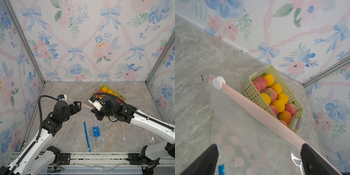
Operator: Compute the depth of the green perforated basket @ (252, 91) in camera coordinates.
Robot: Approx. 39.0cm
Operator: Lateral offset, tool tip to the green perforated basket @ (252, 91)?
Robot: Left: 3.1cm
